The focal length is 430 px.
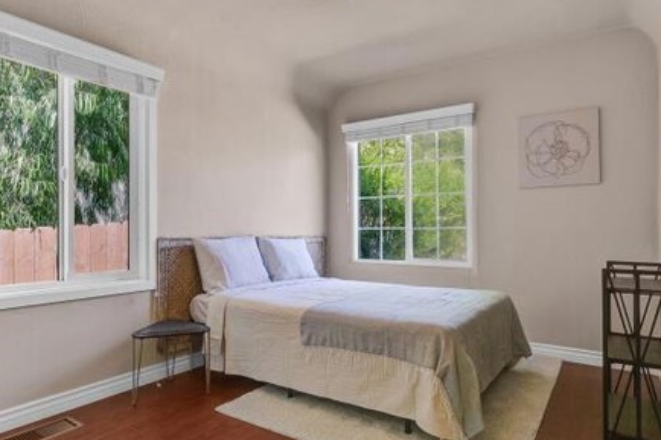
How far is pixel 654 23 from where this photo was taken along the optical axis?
2.77m

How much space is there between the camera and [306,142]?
4.47 m

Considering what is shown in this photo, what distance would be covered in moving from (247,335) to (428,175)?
235cm

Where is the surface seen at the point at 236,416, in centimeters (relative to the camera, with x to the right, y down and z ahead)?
(-53, 111, 235)

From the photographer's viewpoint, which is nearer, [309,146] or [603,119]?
[603,119]

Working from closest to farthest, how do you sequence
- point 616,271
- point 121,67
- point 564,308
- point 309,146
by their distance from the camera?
1. point 616,271
2. point 121,67
3. point 564,308
4. point 309,146

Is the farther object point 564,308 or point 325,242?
point 325,242

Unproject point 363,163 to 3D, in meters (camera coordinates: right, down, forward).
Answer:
(0.35, -0.59, 4.57)

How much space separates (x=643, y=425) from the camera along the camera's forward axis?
2047mm

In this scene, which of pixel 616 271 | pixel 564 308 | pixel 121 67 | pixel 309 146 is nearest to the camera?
pixel 616 271

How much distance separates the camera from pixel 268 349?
2.63m

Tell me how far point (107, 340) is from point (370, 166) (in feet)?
9.55

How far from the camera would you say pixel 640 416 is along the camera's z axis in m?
1.97

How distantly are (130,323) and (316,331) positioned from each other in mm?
1332

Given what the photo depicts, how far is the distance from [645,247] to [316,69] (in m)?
3.09

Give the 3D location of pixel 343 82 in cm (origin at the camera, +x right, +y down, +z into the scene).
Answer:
(13, -139, 444)

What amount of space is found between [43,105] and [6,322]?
4.18 ft

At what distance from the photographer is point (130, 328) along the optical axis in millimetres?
2831

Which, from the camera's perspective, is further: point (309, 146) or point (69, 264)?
point (309, 146)

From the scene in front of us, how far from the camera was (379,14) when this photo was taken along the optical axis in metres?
3.06

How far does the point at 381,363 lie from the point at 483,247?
6.41 feet

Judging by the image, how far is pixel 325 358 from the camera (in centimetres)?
239

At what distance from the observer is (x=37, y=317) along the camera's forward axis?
238 cm
